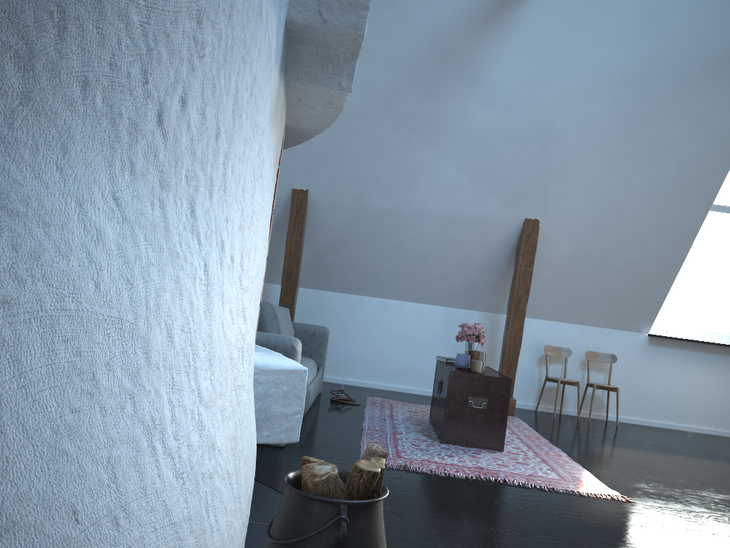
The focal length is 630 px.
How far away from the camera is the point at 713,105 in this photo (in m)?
5.15

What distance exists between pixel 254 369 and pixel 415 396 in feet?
16.3

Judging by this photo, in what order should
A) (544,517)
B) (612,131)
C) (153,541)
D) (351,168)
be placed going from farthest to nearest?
(351,168)
(612,131)
(544,517)
(153,541)

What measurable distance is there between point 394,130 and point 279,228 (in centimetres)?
157

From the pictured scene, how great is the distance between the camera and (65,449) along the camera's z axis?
2.18 feet

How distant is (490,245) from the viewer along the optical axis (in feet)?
20.3

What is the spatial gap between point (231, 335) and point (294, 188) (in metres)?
4.95

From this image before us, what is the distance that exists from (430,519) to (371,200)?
3.81m

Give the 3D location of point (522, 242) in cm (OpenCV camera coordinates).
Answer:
(150, -29, 599)

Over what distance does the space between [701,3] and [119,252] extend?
5.18 metres

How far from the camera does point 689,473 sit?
435 cm

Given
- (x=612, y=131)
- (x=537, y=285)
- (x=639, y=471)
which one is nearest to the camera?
(x=639, y=471)

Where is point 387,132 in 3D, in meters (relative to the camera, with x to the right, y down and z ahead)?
(0.20, -1.25, 5.58)

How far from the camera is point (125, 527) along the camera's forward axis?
0.70 meters

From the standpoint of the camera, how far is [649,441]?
5.55 m

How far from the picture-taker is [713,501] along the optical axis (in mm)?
3626

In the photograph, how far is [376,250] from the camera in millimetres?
6361

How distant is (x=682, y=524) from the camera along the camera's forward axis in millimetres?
3066

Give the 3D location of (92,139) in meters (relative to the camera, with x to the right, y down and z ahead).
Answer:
(-0.36, -0.18, 0.84)

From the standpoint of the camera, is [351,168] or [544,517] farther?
[351,168]

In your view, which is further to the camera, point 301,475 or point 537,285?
point 537,285

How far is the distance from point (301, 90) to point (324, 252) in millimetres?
4825
